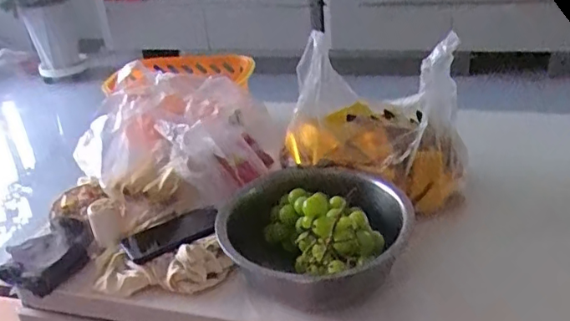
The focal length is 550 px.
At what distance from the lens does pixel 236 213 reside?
0.851 metres

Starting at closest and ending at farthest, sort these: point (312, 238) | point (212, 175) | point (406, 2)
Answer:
point (312, 238)
point (212, 175)
point (406, 2)

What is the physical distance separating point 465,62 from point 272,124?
1873 mm

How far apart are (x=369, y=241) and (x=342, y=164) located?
0.198m

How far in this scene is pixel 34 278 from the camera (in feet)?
2.751

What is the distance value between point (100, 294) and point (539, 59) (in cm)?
247.2

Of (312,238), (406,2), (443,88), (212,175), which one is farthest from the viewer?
(406,2)

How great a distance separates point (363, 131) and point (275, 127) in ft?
0.844

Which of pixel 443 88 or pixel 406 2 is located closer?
pixel 443 88

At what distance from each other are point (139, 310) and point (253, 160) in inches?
13.68

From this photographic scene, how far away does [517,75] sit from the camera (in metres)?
2.716

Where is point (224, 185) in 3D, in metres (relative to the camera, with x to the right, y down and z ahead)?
(-0.114, 0.048, 1.040)

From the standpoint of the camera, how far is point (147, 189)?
89.8cm

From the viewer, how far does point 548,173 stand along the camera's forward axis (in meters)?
0.918

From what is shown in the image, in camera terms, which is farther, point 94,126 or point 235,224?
point 94,126

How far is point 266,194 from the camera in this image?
857mm

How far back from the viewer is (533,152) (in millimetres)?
946

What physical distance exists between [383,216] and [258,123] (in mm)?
389

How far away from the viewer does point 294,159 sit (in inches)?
35.16

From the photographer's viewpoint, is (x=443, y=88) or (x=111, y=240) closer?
(x=443, y=88)

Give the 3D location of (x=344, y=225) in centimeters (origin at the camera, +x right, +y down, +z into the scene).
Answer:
(7.4, 8.0, 68.6)

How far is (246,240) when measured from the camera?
87.9 centimetres

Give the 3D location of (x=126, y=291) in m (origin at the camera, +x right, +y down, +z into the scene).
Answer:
(-0.226, 0.186, 0.789)
